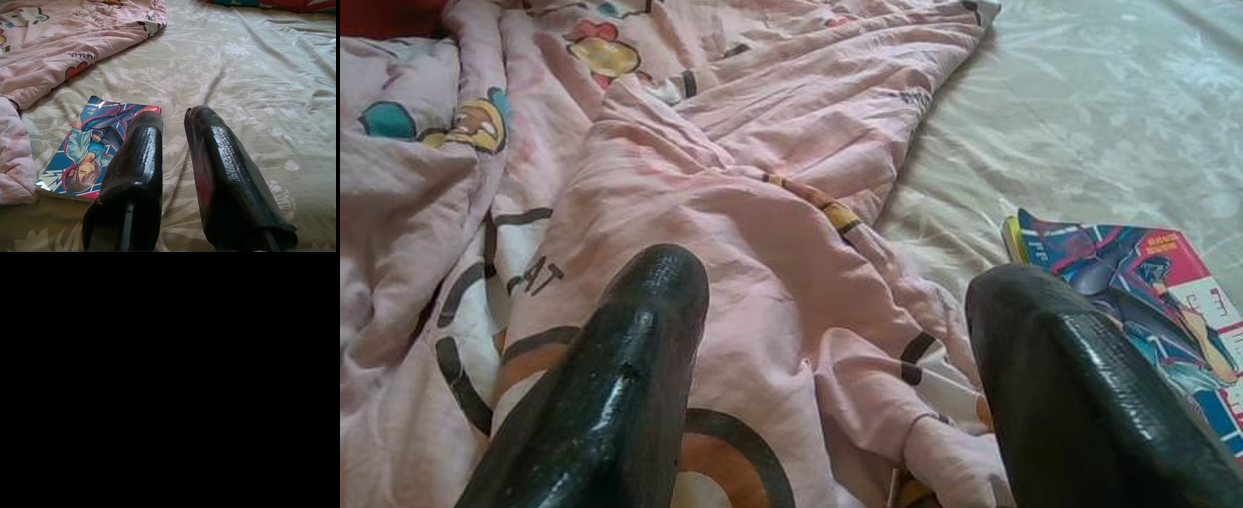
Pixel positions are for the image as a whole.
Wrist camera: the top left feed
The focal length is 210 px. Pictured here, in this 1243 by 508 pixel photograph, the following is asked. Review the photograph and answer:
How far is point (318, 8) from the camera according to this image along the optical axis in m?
0.89

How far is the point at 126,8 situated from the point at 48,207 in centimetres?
83.1

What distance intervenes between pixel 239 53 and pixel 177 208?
0.53m

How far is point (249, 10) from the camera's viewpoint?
3.045 feet

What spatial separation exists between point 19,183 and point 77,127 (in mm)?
124

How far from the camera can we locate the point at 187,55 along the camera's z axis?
62.4 cm

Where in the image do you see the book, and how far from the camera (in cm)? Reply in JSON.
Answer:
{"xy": [95, 144], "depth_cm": 35.2}

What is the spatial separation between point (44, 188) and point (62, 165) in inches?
1.62

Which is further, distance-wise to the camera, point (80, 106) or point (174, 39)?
point (174, 39)

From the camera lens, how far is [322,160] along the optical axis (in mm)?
351

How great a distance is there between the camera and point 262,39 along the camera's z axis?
0.71m

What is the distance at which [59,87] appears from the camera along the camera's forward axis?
47.5cm

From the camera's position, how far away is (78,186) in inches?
11.68

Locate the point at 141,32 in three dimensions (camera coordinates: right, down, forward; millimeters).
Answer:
(-79, -290, 660)

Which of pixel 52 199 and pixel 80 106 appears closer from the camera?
pixel 52 199

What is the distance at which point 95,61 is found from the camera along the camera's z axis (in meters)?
0.55

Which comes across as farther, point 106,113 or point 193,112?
point 106,113

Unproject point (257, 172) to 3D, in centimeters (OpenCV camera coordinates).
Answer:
(2.9, 1.6, 6.7)
